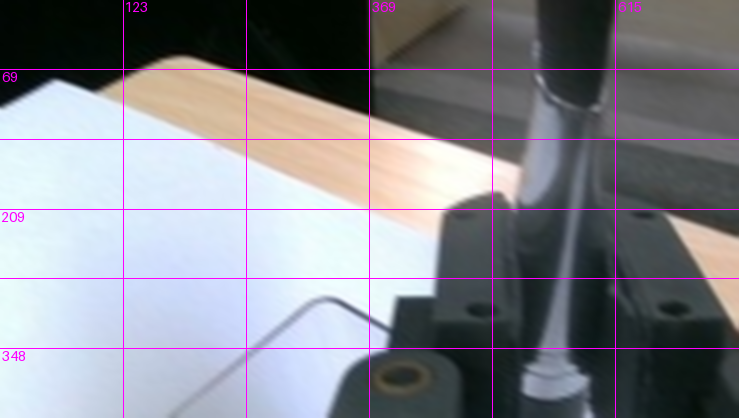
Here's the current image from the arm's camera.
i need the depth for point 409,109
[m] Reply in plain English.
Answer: From the viewpoint of this photo, point 409,109 is 1.838 m away.
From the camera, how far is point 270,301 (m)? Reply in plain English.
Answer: The depth of point 270,301 is 0.383 m.
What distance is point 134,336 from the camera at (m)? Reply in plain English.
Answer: From the lens, point 134,336 is about 0.380 m away.
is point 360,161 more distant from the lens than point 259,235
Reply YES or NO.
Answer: YES
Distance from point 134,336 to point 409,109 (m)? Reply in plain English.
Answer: From point 409,109 to point 134,336 it is 1.503 m.
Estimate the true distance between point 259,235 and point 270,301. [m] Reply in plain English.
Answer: A string stretched from point 259,235 to point 270,301 would measure 0.054 m.
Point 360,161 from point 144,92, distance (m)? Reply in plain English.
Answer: As the crow flies, point 360,161 to point 144,92 is 0.221 m.
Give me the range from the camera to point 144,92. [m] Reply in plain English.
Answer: Along the camera's viewing axis, point 144,92 is 0.634 m out.
